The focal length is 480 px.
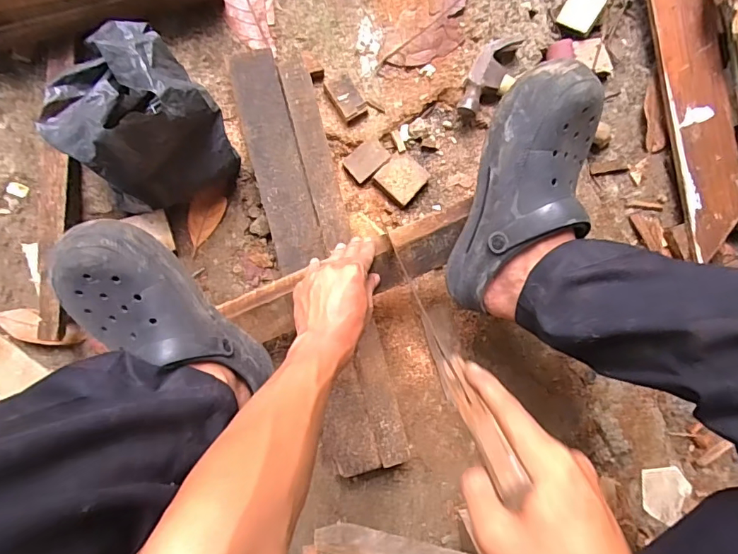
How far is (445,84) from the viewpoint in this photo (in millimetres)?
688

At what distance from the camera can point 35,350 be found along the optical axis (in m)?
0.62

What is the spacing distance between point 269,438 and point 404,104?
0.52 metres

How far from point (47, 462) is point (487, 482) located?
0.26 m

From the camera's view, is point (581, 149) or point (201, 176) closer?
point (581, 149)

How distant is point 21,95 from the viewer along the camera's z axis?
0.62m

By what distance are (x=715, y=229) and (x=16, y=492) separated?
823 millimetres

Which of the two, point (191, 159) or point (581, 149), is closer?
point (581, 149)

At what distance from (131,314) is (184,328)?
0.05 metres

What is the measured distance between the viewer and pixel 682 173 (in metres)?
0.69

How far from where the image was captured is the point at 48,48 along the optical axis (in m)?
0.61

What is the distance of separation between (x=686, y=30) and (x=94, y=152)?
79.3 centimetres

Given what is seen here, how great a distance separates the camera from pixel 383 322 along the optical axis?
0.68 metres

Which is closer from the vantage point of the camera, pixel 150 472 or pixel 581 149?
pixel 150 472

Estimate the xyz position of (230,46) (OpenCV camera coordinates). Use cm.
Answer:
(-18.8, -31.4, 65.1)

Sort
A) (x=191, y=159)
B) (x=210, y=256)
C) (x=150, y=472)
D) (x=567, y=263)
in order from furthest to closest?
(x=210, y=256), (x=191, y=159), (x=567, y=263), (x=150, y=472)

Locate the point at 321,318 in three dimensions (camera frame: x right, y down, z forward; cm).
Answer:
(-4.6, 4.0, 46.6)

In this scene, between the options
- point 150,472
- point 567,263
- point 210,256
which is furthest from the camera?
point 210,256

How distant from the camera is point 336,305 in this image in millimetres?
473

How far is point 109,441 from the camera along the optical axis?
1.083 ft

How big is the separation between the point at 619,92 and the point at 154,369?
0.74 meters

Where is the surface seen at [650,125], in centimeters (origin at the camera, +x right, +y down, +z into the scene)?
(42.0, -22.6, 71.3)

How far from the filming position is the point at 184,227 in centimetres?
64.6
